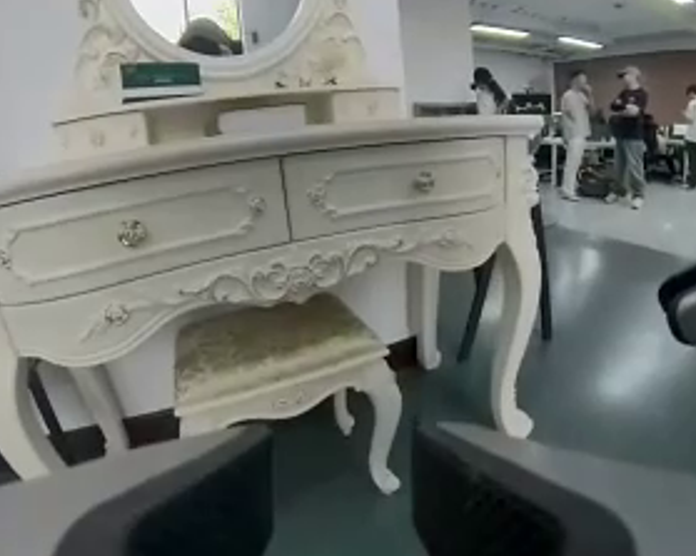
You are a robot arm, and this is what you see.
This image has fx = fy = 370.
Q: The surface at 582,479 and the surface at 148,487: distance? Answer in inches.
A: 3.1 inches
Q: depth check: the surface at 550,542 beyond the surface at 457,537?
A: no
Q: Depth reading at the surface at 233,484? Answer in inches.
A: 2.8 inches
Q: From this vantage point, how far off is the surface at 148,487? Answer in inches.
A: 2.2 inches
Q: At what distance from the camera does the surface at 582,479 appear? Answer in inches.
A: 2.5 inches
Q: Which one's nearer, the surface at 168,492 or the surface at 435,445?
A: the surface at 168,492
